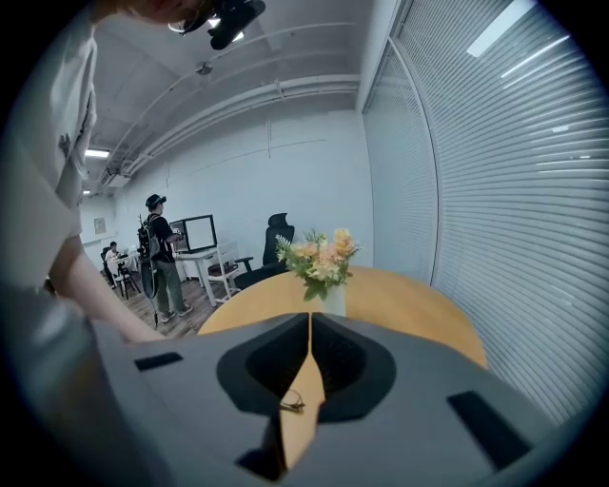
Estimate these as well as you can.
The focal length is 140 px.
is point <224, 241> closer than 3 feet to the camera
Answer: No.
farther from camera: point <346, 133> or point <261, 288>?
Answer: point <346, 133>
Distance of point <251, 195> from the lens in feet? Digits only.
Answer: 6.9
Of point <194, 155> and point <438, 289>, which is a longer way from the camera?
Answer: point <194, 155>
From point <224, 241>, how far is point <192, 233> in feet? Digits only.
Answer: 2.2
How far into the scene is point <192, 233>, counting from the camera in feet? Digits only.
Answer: 5.4
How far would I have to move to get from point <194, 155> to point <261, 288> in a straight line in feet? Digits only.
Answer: 10.1
